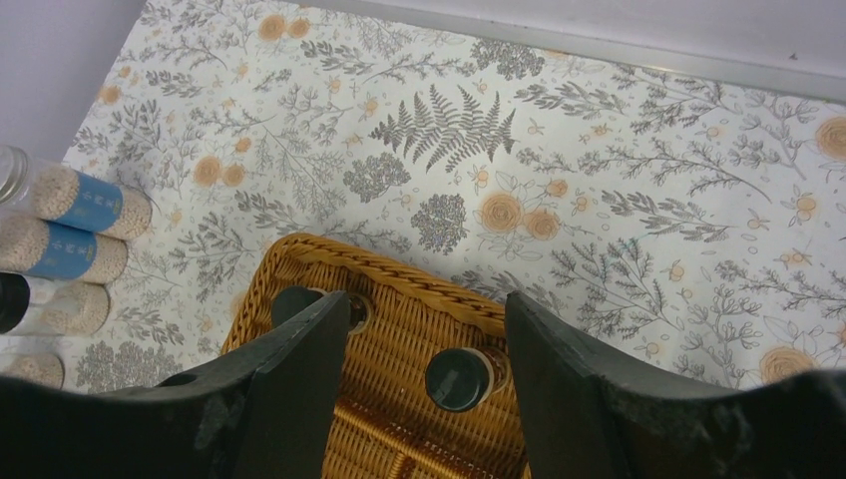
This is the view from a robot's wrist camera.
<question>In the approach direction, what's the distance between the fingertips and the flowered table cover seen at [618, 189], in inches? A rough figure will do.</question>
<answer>8 inches</answer>
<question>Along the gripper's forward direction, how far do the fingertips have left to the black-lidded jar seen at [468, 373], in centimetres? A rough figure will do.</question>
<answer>3 centimetres</answer>
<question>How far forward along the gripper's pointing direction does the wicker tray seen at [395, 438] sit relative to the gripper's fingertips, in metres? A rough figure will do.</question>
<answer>0.02 metres</answer>
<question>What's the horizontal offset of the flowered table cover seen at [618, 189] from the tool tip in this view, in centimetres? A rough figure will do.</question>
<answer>18 centimetres to the right</answer>
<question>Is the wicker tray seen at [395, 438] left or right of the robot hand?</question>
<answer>left</answer>
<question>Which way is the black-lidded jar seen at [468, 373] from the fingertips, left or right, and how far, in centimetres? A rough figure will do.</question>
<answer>3 centimetres to the right</answer>
